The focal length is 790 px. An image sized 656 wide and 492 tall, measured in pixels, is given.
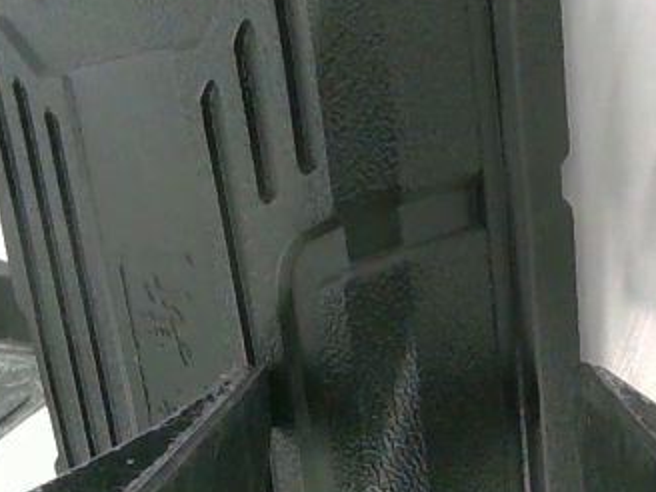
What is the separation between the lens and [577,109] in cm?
16.2

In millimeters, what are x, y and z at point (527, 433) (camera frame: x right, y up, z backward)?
(38, -36, -146)

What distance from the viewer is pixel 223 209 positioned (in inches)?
6.30

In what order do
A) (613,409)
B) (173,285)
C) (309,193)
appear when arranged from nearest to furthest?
(613,409), (309,193), (173,285)

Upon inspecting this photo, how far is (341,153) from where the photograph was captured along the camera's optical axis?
13.1cm

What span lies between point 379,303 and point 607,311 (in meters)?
0.06

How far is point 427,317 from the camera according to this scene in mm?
134

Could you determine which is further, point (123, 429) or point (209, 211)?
point (123, 429)

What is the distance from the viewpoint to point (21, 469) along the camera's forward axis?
1.461 feet

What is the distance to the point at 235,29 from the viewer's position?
0.14 metres

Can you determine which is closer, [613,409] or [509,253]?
[613,409]

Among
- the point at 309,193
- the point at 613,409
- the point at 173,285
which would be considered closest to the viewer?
the point at 613,409

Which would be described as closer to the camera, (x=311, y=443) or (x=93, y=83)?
(x=311, y=443)

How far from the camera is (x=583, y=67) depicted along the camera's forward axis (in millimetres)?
160

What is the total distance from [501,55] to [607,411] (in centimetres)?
6.7

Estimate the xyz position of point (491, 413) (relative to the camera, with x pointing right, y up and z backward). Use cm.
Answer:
(3.0, -3.1, -14.1)

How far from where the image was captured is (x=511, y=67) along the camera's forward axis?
0.467 feet

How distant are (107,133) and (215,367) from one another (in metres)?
0.06

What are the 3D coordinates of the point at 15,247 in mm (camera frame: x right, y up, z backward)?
(-89, -1, -237)

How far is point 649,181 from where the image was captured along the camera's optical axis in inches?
6.03

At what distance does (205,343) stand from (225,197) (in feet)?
0.11
